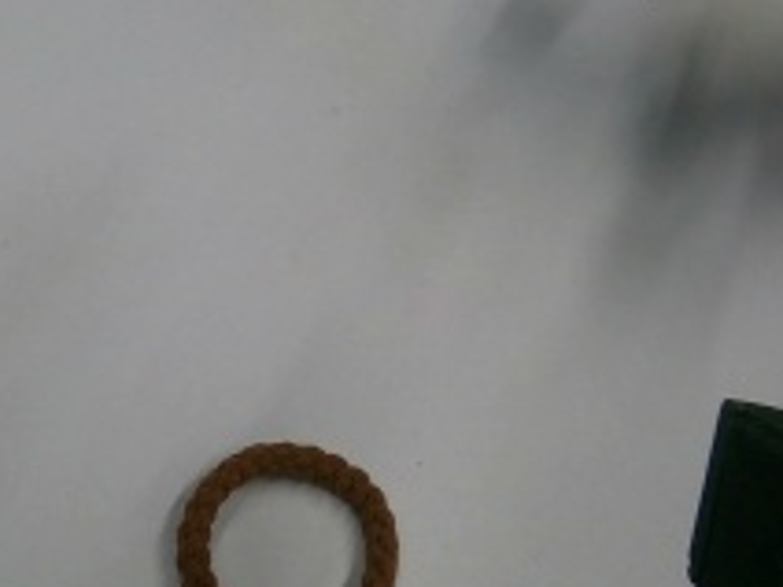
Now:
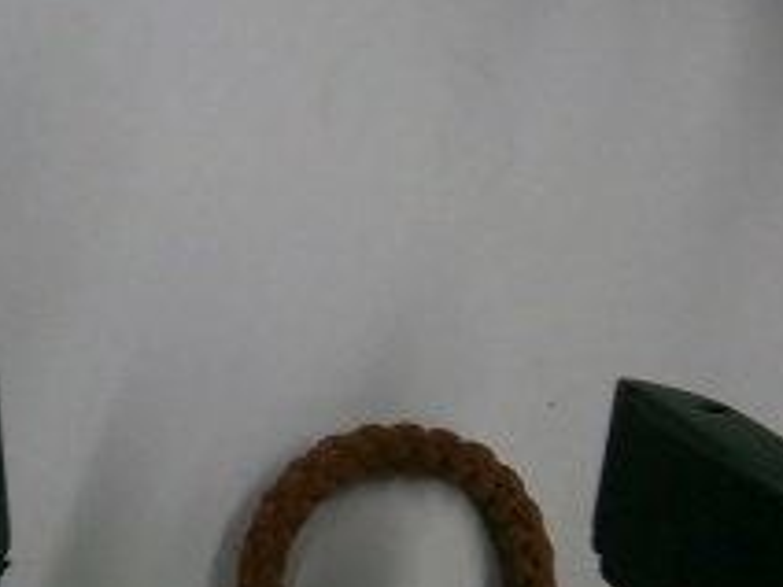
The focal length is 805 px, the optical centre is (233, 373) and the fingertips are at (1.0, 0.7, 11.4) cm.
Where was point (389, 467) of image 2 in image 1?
[286, 472]
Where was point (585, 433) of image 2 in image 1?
[442, 486]
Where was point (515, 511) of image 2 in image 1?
[375, 514]
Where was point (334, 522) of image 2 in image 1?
[247, 503]
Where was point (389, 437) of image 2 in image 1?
[291, 453]
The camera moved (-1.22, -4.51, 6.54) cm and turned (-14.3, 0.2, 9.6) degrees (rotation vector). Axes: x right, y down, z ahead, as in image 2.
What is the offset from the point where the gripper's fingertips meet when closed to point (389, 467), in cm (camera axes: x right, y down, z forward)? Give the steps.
Match in image 1: (286, 472)
Lens distortion: small
Without the rotation = (286, 472) rotated by (14.3, -0.2, -9.6) degrees = (282, 261)
Shift in y = 261 - 467 = -206 px
Pixels from centre = 261 - 373 = -112 px
Depth = (focal length * move down - pixels from centre * move ahead) / shift = (805 * (-4.51) - (-112) * 6.54) / (-206) = (-3630.55 - (-732.48)) / (-206) = -2898.07 / (-206) = 14.1 cm
Right of the camera = (x - centre x) * depth / focal length = (389 - 233) * 14.1 / 805 = 2.7 cm
Down from the camera = (y - centre y) * depth / focal length = (467 - 373) * 14.1 / 805 = 1.6 cm
Offset = (right, down, depth) - fingertips = (2.7, 1.6, 14.1) - (1.0, 0.7, 11.4) = (1.7, 0.9, 2.7) cm
Between the fingers? no
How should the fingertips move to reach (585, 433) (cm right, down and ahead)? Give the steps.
Match in image 1: (442, 486)
Lens distortion: small
Without the rotation = (442, 486) rotated by (14.3, -0.2, -9.6) degrees = (438, 249)
Shift in y = 249 - 433 = -184 px
Pixels from centre = 249 - 373 = -124 px
Depth = (focal length * move down - pixels from centre * move ahead) / shift = (805 * (-4.51) - (-124) * 6.54) / (-184) = (-3630.55 - (-810.96)) / (-184) = -2819.59 / (-184) = 15.3 cm
Right of the camera = (x - centre x) * depth / focal length = (585 - 233) * 15.3 / 805 = 6.7 cm
Down from the camera = (y - centre y) * depth / focal length = (433 - 373) * 15.3 / 805 = 1.1 cm
Offset = (right, down, depth) - fingertips = (6.7, 1.1, 15.3) - (1.0, 0.7, 11.4) = (5.7, 0.4, 3.9) cm
Between the fingers? no
